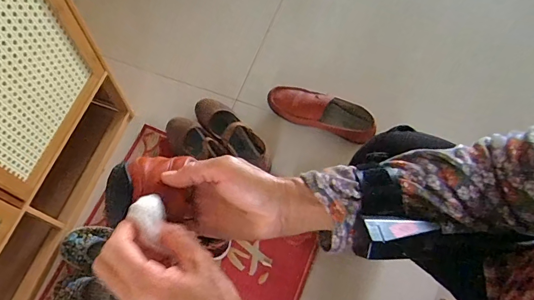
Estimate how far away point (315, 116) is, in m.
0.896
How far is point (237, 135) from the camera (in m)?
0.873
